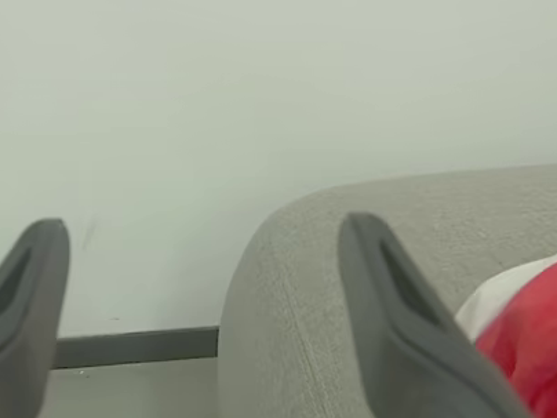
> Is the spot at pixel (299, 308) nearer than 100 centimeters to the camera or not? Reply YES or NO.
YES
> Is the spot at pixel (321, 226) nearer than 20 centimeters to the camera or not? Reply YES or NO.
NO
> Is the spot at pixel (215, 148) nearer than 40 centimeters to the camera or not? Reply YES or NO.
NO
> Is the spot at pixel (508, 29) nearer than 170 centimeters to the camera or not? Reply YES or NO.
YES
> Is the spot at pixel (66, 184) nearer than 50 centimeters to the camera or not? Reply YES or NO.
NO
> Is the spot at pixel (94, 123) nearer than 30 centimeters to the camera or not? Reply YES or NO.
NO
